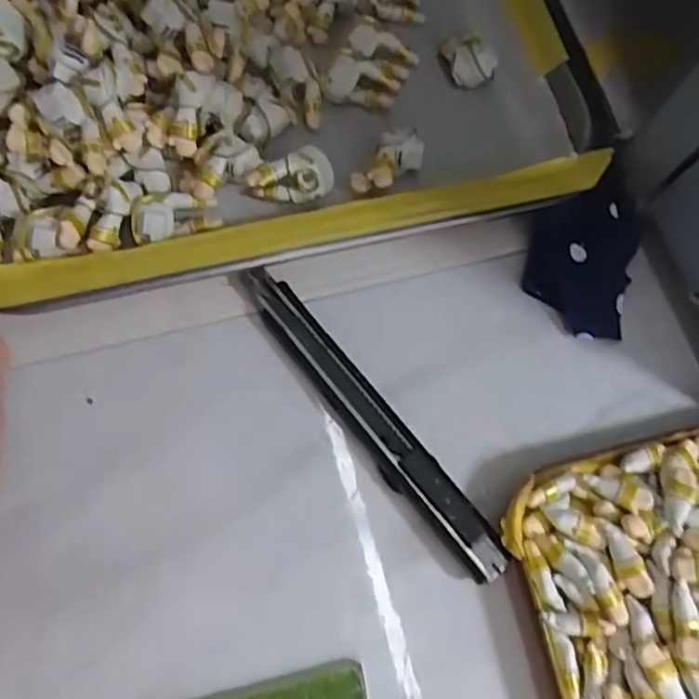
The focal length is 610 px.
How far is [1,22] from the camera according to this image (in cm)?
21.0

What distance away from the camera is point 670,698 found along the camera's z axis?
0.574ft

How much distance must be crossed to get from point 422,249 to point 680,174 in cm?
9.8

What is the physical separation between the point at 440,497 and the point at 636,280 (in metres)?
0.12

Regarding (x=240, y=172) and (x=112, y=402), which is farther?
(x=240, y=172)

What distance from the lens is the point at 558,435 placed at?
0.22 metres

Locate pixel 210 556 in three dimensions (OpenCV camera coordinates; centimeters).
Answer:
(-4.4, 6.6, 19.5)

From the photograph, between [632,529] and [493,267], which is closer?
[632,529]

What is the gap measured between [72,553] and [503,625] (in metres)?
0.14

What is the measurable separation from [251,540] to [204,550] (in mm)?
15

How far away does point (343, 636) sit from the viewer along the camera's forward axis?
19.2 centimetres

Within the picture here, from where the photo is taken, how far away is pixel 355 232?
0.22 metres

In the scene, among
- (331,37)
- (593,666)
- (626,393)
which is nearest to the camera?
(593,666)

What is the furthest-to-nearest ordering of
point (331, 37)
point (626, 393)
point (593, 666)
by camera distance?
point (331, 37), point (626, 393), point (593, 666)

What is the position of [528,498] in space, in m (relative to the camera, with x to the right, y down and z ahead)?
(0.059, 0.049, 0.203)

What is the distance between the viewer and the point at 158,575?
0.19 meters

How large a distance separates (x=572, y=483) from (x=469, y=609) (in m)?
0.05

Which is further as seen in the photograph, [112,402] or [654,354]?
[654,354]

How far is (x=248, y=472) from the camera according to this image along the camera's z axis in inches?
8.17

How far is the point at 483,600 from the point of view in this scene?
0.20 m

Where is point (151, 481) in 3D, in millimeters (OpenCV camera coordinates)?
(-65, 43, 202)

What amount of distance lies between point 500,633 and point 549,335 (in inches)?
4.25

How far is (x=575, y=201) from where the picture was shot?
0.776 feet
